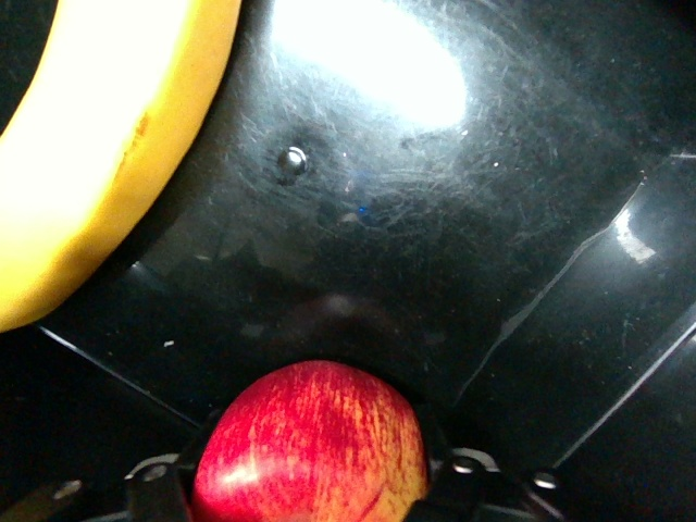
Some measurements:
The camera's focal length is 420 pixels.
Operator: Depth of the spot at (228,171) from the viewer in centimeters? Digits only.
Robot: 14
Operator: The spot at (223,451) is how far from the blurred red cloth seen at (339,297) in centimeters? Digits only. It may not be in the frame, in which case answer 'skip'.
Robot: skip
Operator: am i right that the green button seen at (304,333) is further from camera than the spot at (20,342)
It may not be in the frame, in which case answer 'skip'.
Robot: skip
